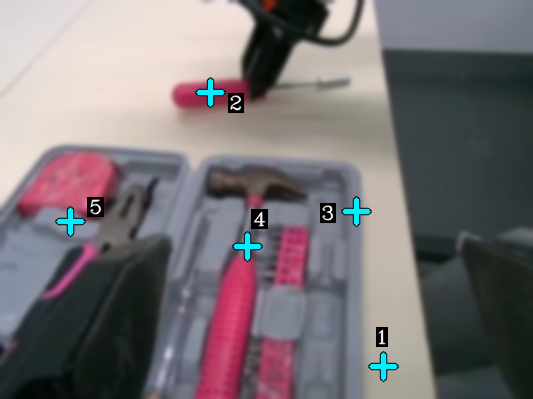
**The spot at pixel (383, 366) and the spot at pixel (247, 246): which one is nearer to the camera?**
the spot at pixel (383, 366)

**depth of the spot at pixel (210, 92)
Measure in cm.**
39.1 cm

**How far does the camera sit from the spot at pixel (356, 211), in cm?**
28.1 cm

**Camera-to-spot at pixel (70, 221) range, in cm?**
29.2 cm

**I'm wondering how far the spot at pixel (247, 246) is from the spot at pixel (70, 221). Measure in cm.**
12.6 cm

